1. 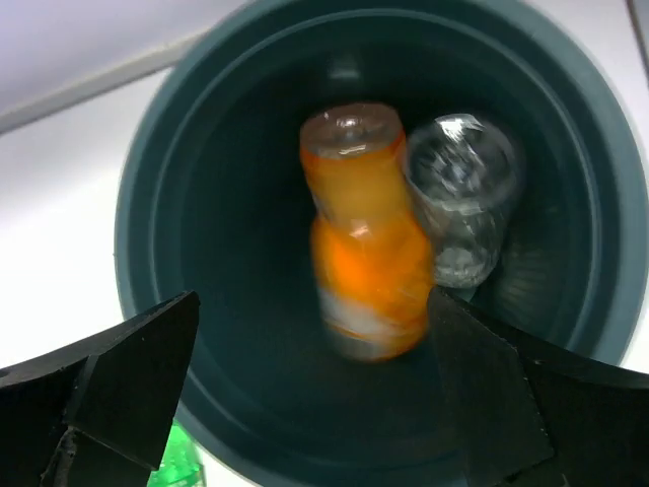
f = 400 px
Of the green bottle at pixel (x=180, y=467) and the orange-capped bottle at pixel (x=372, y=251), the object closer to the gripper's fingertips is the orange-capped bottle.
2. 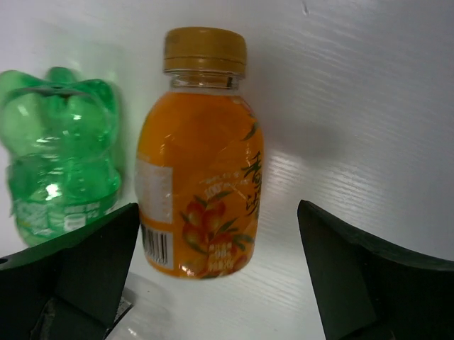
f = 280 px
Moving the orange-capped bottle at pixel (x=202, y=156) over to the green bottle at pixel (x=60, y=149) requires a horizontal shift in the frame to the left.
